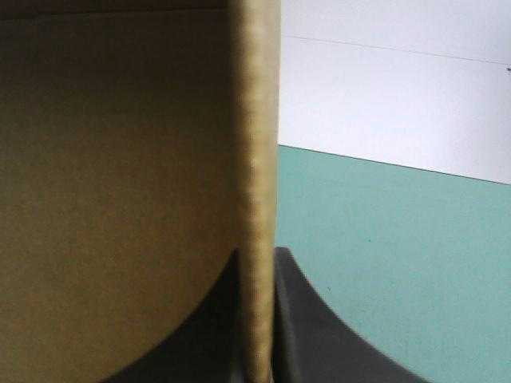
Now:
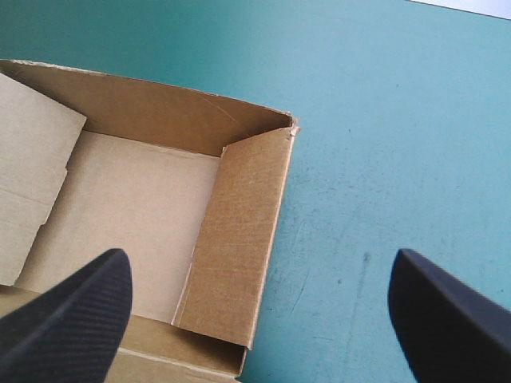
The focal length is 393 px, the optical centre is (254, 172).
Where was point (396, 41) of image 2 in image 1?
[366, 197]
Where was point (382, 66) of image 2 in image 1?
[356, 221]
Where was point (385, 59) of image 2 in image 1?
[357, 214]
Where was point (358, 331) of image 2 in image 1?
out of view
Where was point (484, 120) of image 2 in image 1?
[457, 275]
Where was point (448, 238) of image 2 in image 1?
out of view
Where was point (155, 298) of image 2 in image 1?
out of view
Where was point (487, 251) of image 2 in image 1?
out of view
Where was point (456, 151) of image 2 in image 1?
[435, 307]
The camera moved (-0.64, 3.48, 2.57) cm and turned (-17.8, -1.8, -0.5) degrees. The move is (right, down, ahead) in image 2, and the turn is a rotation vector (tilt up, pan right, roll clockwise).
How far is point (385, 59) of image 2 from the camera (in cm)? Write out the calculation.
Match in image 1: (357, 214)
Lens distortion: small
Corrected for the turn = (357, 214) rotated by (17.8, 1.8, 0.5) degrees = (372, 91)
Disparity in y = 91 - 59 = 32 px
Pixels from centre = 91 - 172 = -81 px
Depth = (focal length * move down - pixels from centre * move ahead) / disparity = (393 * 3.48 - (-81) * 2.57) / 32 = (1367.64 - (-208.17)) / 32 = 1575.81 / 32 = 49.2 cm
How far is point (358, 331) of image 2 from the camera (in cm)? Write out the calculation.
Match in image 1: out of view, so can't triangulate
Depth by eye ~ 37.3 cm
